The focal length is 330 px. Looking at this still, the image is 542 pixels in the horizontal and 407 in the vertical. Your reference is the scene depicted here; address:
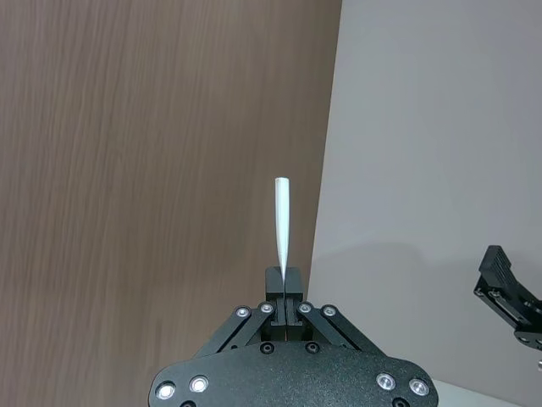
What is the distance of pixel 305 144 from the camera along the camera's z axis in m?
0.676

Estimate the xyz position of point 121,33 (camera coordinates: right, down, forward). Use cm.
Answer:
(-12.9, -14.9, 28.6)

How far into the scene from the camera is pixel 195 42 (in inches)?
14.45

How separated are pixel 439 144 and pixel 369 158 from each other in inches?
5.63

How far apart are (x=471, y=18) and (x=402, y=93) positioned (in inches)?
7.26

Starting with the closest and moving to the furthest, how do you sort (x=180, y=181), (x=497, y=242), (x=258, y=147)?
(x=180, y=181)
(x=258, y=147)
(x=497, y=242)

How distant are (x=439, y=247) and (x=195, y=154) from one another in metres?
0.538

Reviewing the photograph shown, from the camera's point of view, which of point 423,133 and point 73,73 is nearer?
point 73,73

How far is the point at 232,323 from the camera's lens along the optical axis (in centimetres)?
15.6

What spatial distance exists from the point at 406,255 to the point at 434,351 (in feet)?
0.653

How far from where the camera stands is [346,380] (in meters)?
0.117

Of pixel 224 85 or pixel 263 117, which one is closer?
pixel 224 85

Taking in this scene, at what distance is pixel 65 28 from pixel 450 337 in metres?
0.770

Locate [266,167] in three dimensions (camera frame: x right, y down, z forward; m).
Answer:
(-0.006, -0.061, 0.546)

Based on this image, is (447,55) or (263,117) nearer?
(263,117)

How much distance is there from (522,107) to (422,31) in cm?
25.3

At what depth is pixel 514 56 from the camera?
2.048ft

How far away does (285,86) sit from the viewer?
575mm

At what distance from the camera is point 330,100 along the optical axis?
785 mm

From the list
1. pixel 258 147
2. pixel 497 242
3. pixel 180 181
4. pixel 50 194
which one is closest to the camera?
pixel 50 194

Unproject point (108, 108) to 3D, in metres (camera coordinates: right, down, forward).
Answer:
(-0.138, -0.082, 0.284)

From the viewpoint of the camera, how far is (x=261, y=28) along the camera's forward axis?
48.6 cm

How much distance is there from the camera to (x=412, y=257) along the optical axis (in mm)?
697
